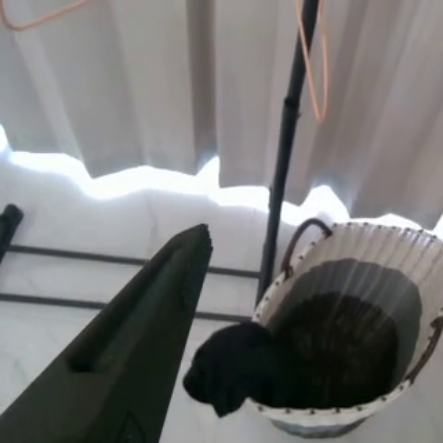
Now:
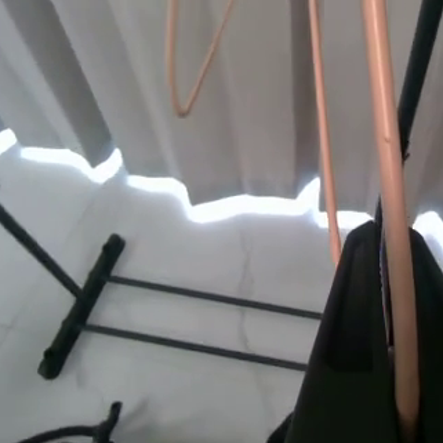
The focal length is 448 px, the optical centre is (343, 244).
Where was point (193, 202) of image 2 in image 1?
[92, 174]
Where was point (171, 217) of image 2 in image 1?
[68, 192]
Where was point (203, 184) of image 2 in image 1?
[101, 156]
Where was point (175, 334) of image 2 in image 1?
[87, 298]
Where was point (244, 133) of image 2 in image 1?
[144, 103]
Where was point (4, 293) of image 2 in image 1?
out of view
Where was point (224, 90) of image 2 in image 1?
[122, 61]
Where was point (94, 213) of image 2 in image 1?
out of view
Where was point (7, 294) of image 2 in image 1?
out of view
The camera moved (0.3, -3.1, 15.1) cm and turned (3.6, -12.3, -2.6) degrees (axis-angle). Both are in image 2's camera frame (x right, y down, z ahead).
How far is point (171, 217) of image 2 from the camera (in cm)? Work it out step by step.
Match in image 1: (68, 192)
Lens distortion: too large to triangulate
Depth ≈ 129.0 cm
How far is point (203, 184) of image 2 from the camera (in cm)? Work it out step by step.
Match in image 1: (101, 156)
Lens distortion: small
With the camera's turn undone = (101, 156) rotated by (-3.6, 12.3, 2.6) degrees = (219, 183)
Disparity in x = 219 - 203 = 16 px
Pixels from centre = 219 - 343 = -124 px
Depth = (focal length * move right - pixels from centre * move ahead) / disparity = (448 * 0.3 - (-124) * 15.1) / 16 = (134.4 - (-1872.4)) / 16 = 2006.8 / 16 = 125.4 cm
